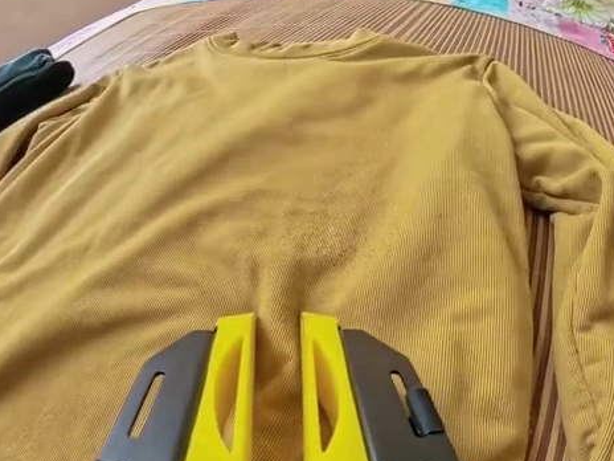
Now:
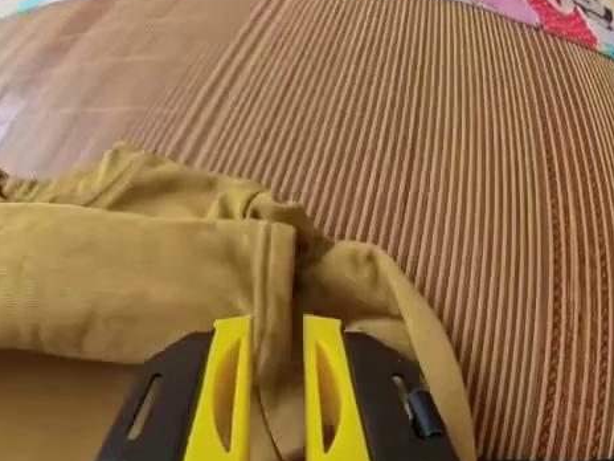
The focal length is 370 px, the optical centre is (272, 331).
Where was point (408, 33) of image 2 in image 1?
[524, 47]
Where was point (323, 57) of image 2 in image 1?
[462, 46]
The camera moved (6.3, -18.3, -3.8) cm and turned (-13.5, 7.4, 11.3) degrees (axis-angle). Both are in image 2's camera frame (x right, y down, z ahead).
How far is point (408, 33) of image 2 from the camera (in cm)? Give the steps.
Same point in image 1: (524, 47)
Lens distortion: too large to triangulate
Depth ≈ 30.4 cm
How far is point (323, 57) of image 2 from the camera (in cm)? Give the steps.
Same point in image 1: (462, 46)
Lens distortion: too large to triangulate
Depth ≈ 30.0 cm
